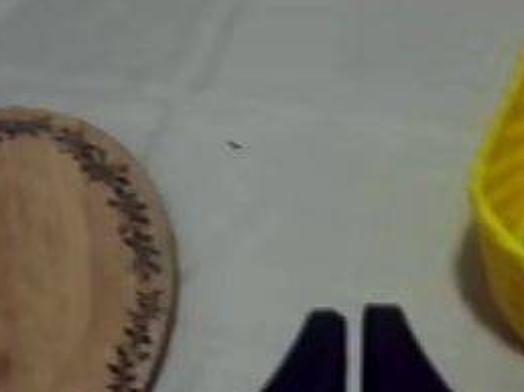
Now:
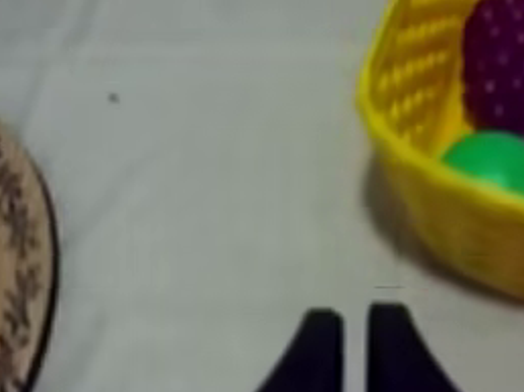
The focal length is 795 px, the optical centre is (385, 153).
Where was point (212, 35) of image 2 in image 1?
[329, 98]
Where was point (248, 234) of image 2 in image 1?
[351, 287]
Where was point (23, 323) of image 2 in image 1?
[143, 340]
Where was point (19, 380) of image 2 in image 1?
[137, 390]
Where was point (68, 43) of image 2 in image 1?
[194, 87]
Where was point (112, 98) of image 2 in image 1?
[234, 147]
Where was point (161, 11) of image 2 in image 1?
[283, 68]
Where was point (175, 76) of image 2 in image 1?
[294, 133]
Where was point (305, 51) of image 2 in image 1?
[413, 125]
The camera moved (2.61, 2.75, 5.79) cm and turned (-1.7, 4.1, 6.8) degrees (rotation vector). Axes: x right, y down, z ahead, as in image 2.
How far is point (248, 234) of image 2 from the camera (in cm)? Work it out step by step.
In image 1: (351, 287)
Lens distortion: small
With the camera's turn undone = (351, 287) rotated by (1.7, -4.1, -6.8) degrees = (309, 270)
Parallax in x = 309 - 248 = 61 px
Pixels from centre = 309 - 385 = -76 px
Depth = (focal length × move right - pixels from centre × move ahead) / parallax = (795 × 2.61 - (-76) × 5.79) / 61 = (2074.95 - (-440.04)) / 61 = 2514.99 / 61 = 41.2 cm
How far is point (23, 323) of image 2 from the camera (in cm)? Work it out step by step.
In image 1: (143, 340)
Lens distortion: too large to triangulate
Estimated depth ≈ 36.2 cm
